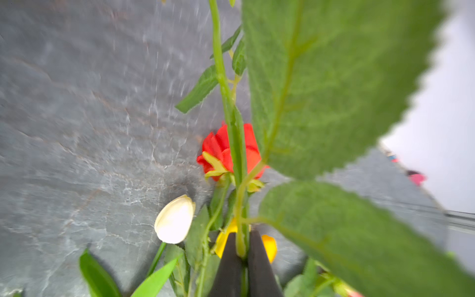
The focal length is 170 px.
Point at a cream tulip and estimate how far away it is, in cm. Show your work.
Position in the image: (175, 218)
Edges: (159, 213), (191, 224)
Size in the image = √((191 − 159)² + (224 − 213)²) = 34 px
Physical size ≈ 3.3 cm
Depth = focal length × physical size / size in the image = 170 × 3.3 / 34 = 16.5 cm
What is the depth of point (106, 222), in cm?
16.7
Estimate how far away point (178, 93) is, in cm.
20.7
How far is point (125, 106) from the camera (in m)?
0.18
